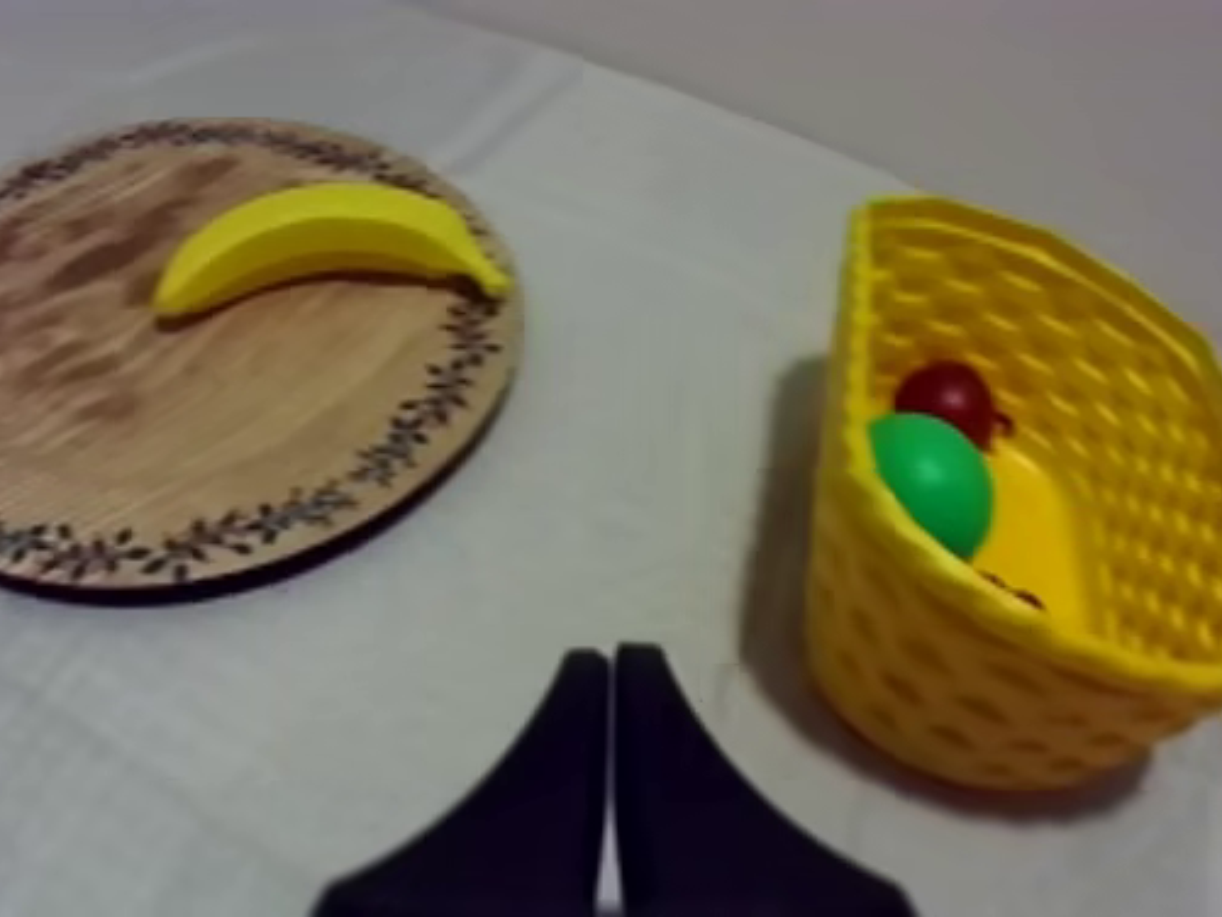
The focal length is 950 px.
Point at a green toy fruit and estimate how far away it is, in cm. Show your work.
Position in the image: (925, 457)
Edge pixels: (887, 414), (986, 532)
Size in pixels = √((986 − 887)² + (532 − 414)²) = 154 px
Actual size ≈ 5.7 cm
Distance = focal length × actual size ÷ size in pixels = 950 × 5.7 ÷ 154 = 35.2 cm
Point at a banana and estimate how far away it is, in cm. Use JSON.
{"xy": [335, 228], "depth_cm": 37.4}
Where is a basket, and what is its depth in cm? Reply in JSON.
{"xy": [1011, 691], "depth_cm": 24.9}
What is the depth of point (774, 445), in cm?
39.6
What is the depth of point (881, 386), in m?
0.41
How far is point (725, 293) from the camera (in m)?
0.46
